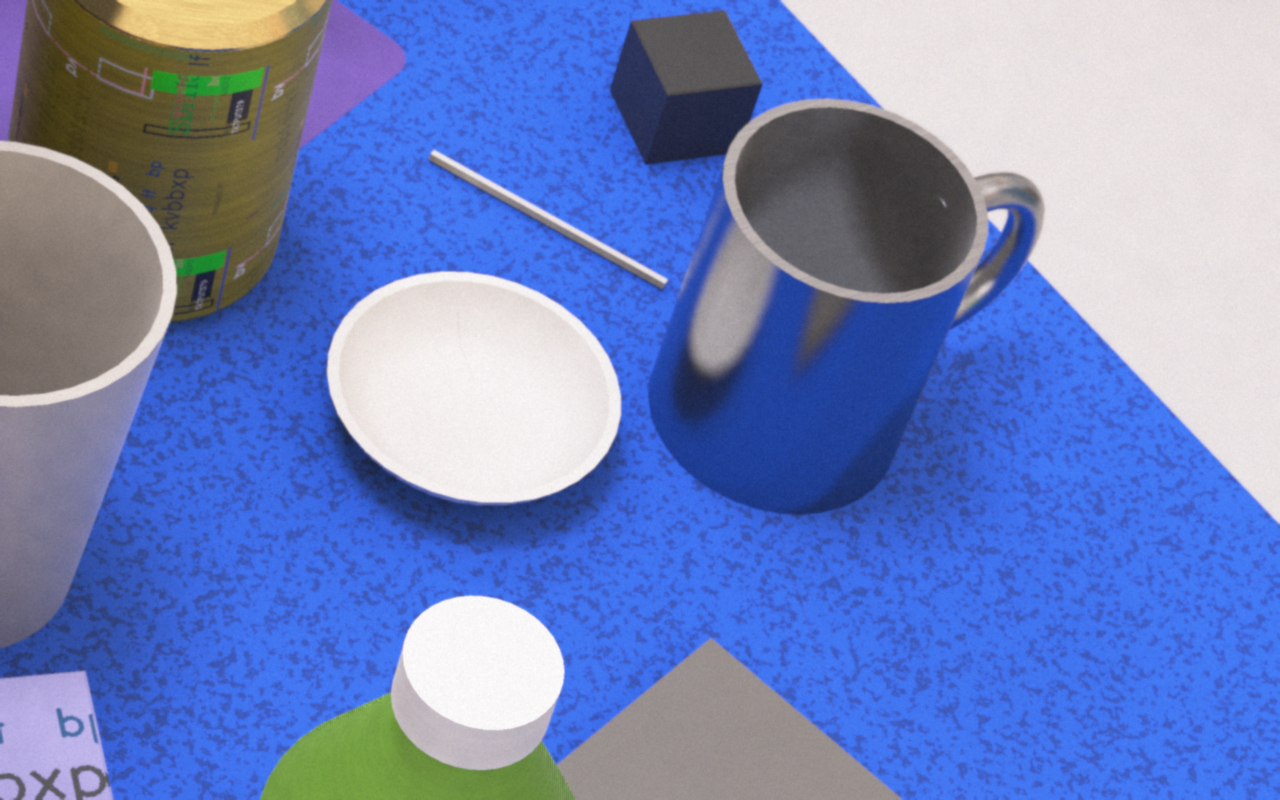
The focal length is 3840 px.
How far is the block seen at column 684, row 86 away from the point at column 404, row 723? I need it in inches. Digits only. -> 15.3
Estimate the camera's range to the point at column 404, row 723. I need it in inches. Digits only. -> 27.7
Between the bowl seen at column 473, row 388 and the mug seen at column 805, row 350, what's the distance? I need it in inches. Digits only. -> 3.8
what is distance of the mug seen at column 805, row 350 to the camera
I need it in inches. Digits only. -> 37.8
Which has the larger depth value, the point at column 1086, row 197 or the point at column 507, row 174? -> point at column 1086, row 197
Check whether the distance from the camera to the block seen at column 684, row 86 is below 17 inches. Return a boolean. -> False
